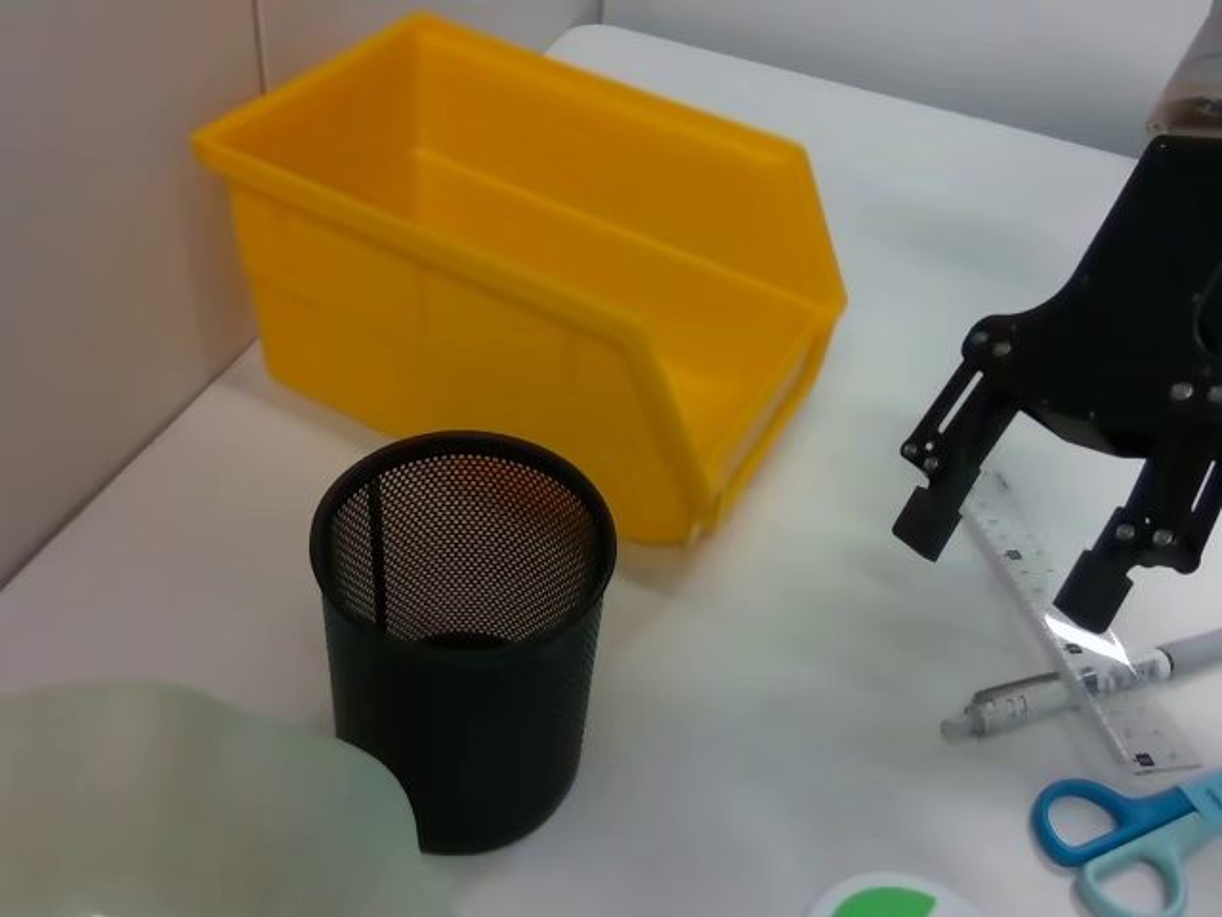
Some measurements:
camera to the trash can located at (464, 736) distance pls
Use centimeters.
31.5 cm
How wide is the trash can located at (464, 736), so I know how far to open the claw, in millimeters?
73 mm
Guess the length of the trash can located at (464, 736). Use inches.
5.0 in
